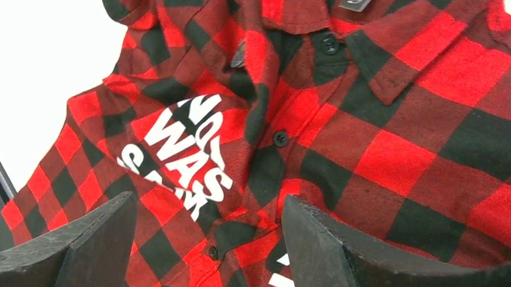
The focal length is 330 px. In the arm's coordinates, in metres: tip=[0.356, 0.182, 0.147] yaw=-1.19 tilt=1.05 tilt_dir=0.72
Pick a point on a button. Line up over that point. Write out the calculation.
Button: pixel (280, 137)
Going straight down, the gripper lands at: (272, 198)
Gap right in the picture ≈ -0.003 m
Gap up in the picture ≈ 0.045 m
Picture right, in the arm's axes = (cos(yaw), sin(yaw)) = (cos(-1.19), sin(-1.19)) = (0.372, -0.928)
Picture up, in the arm's axes = (-sin(yaw), cos(yaw)) = (0.928, 0.372)
Move = gap right × picture right + gap up × picture up = -0.003 × (0.372, -0.928) + 0.045 × (0.928, 0.372) = (0.041, 0.020) m
Goal = tip + move = (0.356, 0.182) + (0.041, 0.020) = (0.397, 0.202) m
Distance to move = √(0.041² + 0.020²) = 0.046 m
Lined up before the move (within 0.02 m)? 0.046 ≥ 0.02, so no
